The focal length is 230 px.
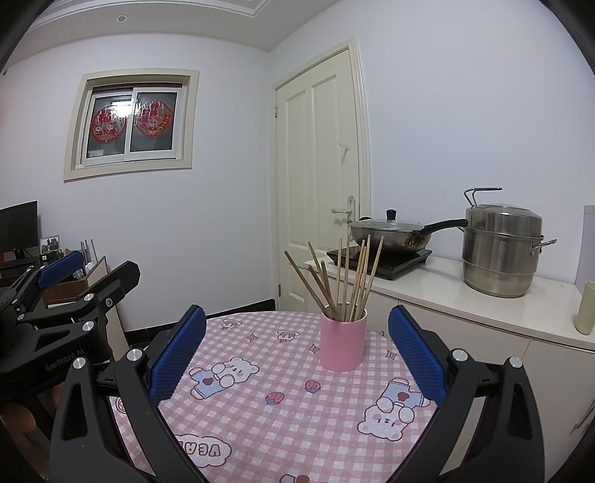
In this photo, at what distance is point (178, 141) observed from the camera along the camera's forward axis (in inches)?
58.95

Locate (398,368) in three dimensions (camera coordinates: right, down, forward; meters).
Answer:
(0.188, 0.232, 0.346)

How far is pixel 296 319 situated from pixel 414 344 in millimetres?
508

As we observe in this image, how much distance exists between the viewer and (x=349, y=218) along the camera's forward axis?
128.3 centimetres

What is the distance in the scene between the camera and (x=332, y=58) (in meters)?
1.17

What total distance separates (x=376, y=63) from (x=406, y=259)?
1.07 metres

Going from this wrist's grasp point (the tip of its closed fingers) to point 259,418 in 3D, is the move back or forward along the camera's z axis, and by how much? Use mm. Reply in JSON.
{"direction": "forward", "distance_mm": 129}

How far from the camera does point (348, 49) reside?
1046 millimetres

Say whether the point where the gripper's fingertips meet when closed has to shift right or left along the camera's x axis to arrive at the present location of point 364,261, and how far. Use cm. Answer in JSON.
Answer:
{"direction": "right", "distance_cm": 13.1}

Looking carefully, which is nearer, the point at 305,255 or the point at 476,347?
the point at 476,347

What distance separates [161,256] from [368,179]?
1.48 metres

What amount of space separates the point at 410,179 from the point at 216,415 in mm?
1096

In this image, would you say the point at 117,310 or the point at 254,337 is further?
the point at 117,310

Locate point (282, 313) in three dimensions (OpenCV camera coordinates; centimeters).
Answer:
(-3.6, 19.2, 60.4)

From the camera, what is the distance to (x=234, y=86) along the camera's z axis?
1.59 meters

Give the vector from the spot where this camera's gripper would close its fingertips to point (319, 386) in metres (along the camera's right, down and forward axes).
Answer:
(0.039, 0.203, 0.197)

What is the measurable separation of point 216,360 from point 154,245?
1.38 metres

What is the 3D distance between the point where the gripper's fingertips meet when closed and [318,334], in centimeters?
40.6

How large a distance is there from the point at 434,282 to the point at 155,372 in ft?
2.32

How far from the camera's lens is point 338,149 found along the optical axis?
4.193 ft

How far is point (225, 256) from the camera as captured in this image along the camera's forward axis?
1.78m

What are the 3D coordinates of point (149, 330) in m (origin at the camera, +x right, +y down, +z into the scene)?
(-1.145, 0.686, 1.433)

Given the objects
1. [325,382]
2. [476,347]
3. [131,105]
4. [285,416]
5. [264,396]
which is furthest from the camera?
[131,105]

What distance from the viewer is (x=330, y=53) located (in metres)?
1.15

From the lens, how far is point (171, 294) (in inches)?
60.92

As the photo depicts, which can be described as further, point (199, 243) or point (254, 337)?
point (199, 243)

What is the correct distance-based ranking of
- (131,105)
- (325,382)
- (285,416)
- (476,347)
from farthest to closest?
(131,105) → (476,347) → (325,382) → (285,416)
